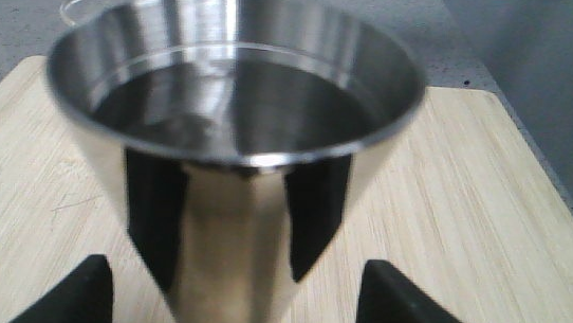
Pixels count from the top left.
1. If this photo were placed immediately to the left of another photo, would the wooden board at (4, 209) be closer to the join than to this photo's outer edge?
No
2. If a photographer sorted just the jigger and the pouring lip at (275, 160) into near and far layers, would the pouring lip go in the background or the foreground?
The foreground
